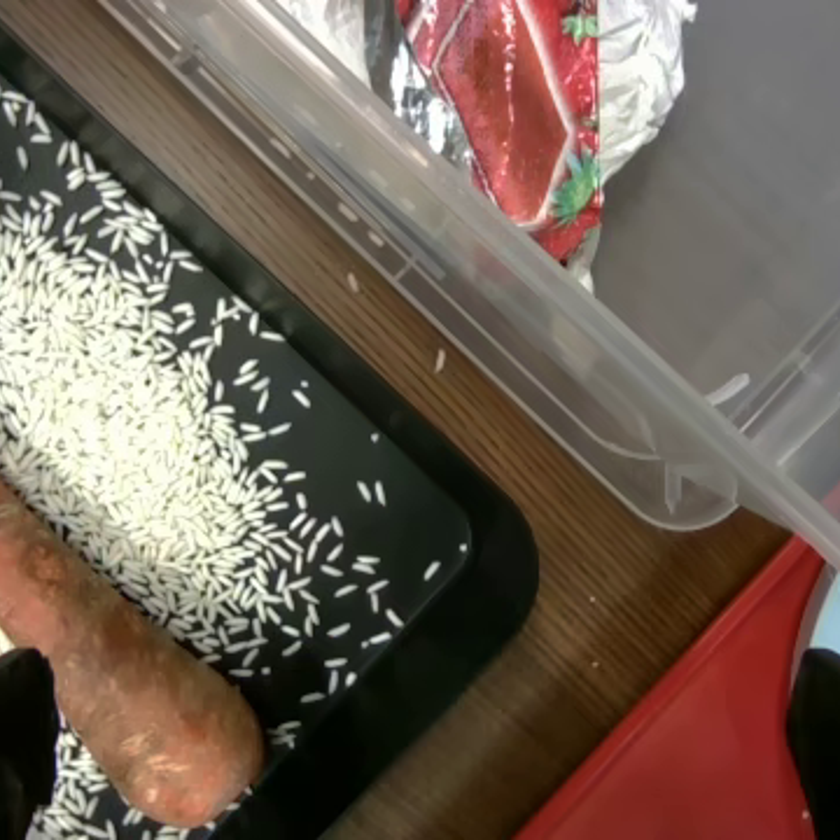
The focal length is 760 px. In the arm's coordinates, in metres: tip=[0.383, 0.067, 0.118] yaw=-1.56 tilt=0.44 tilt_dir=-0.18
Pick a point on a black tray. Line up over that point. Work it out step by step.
Black tray: at (451, 561)
Spot straight below the gripper: (384, 528)
Error right in the picture ~ 0.020 m
Error up in the picture ~ -0.009 m
Picture right, in the arm's axes = (cos(yaw), sin(yaw)) = (cos(-1.56), sin(-1.56)) = (0.011, -1.000)
Picture up, in the arm's axes = (-sin(yaw), cos(yaw)) = (1.000, 0.011)
Move = error right * picture right + error up * picture up = 0.020 * (0.011, -1.000) + (-0.009) * (1.000, 0.011) = (-0.009, -0.020) m
New position = tip + move = (0.383, 0.067) + (-0.009, -0.020) = (0.374, 0.047) m
Distance to move = sqrt((-0.009)**2 + (-0.020)**2) = 0.022 m
Lined up before the move (within 0.02 m)? 0.022 >= 0.02, so no
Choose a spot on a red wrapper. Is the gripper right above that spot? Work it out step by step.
Red wrapper: at (498, 96)
Spot straight below the gripper: (384, 528)
Error right in the picture ~ 0.025 m
Error up in the picture ~ 0.112 m
Picture right, in the arm's axes = (cos(yaw), sin(yaw)) = (cos(-1.56), sin(-1.56)) = (0.011, -1.000)
Picture up, in the arm's axes = (-sin(yaw), cos(yaw)) = (1.000, 0.011)
Move = error right * picture right + error up * picture up = 0.025 * (0.011, -1.000) + 0.112 * (1.000, 0.011) = (0.112, -0.024) m
New position = tip + move = (0.383, 0.067) + (0.112, -0.024) = (0.495, 0.043) m
Distance to move = sqrt(0.112**2 + (-0.024)**2) = 0.115 m
Lined up (within 0.02 m)? 0.115 >= 0.02, so no
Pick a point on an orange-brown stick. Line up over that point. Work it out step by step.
Orange-brown stick: at (33, 593)
Spot straight below the gripper: (384, 528)
Error right in the picture ~ -0.089 m
Error up in the picture ~ -0.013 m
Picture right, in the arm's axes = (cos(yaw), sin(yaw)) = (cos(-1.56), sin(-1.56)) = (0.011, -1.000)
Picture up, in the arm's axes = (-sin(yaw), cos(yaw)) = (1.000, 0.011)
Move = error right * picture right + error up * picture up = -0.089 * (0.011, -1.000) + (-0.013) * (1.000, 0.011) = (-0.014, 0.089) m
New position = tip + move = (0.383, 0.067) + (-0.014, 0.089) = (0.369, 0.156) m
Distance to move = sqrt((-0.014)**2 + 0.089**2) = 0.090 m
Lined up before the move (within 0.02 m)? 0.090 >= 0.02, so no
